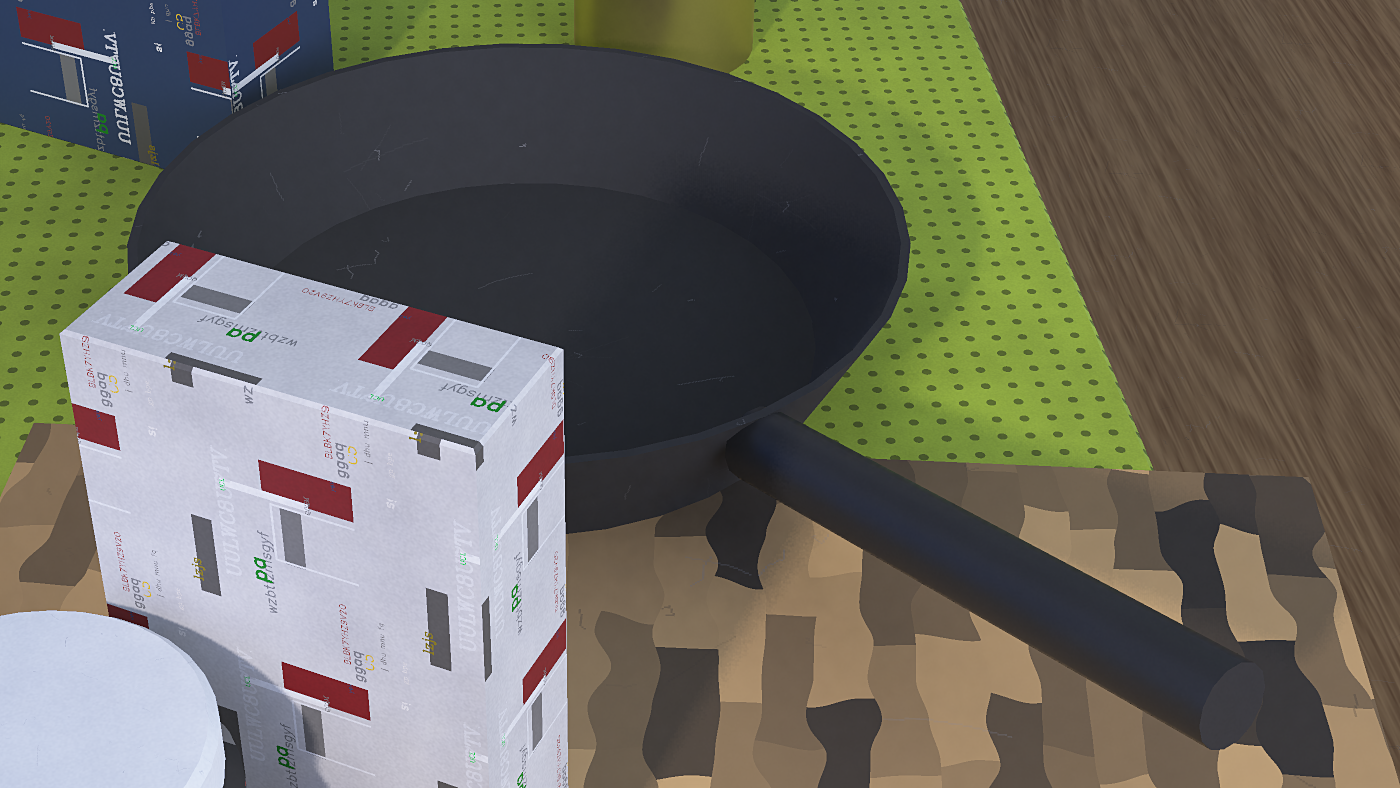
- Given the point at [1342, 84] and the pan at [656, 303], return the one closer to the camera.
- The nearer one is the pan at [656, 303].
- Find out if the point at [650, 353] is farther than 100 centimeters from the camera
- No.
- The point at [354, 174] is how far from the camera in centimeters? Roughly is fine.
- 77 centimeters or so.
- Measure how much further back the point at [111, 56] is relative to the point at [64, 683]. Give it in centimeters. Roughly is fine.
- The gap is 33 centimeters.
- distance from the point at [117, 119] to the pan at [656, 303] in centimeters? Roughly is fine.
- Estimated: 21 centimeters.
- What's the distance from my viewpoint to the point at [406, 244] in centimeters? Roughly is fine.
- Maybe 76 centimeters.
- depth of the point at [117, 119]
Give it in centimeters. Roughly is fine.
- 79 centimeters.
